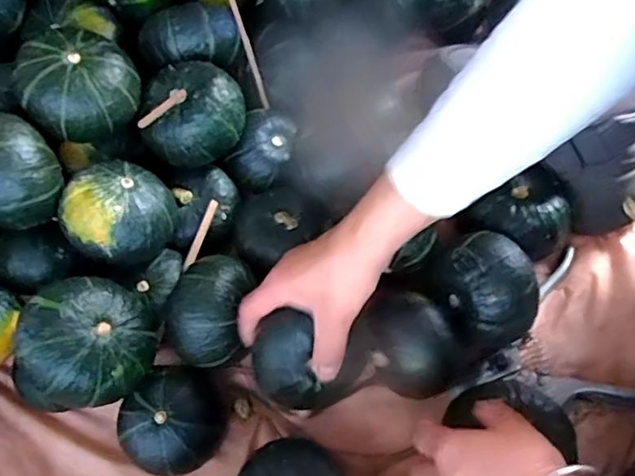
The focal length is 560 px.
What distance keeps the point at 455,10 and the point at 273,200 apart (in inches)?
11.51

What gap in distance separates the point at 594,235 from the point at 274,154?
0.317 m

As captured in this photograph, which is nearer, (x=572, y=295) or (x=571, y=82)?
(x=571, y=82)

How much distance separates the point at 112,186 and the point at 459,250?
0.288 m

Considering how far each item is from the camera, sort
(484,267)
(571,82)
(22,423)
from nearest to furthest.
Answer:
(571,82)
(484,267)
(22,423)

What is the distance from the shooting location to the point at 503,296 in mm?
443

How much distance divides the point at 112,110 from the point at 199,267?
0.489 feet

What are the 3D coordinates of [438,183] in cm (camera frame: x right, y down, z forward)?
(7.7, -3.5, 36.1)

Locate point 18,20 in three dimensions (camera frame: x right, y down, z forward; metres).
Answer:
(-0.271, -0.196, 0.526)

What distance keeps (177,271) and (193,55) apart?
203 millimetres

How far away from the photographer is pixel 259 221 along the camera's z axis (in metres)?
0.513

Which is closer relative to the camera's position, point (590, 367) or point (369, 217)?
point (369, 217)

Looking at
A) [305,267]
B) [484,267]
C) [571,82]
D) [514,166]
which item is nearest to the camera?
[571,82]

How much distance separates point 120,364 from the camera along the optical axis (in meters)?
0.423

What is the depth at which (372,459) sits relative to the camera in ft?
1.551

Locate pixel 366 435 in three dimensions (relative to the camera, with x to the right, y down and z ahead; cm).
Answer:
(4.2, 17.2, 48.1)

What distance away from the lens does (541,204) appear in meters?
0.500

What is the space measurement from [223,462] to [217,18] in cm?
40.4

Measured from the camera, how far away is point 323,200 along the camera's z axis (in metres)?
0.526

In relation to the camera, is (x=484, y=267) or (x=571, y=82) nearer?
(x=571, y=82)

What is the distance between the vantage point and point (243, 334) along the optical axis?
0.449 m

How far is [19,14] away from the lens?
524mm

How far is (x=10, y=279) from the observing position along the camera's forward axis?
1.596ft
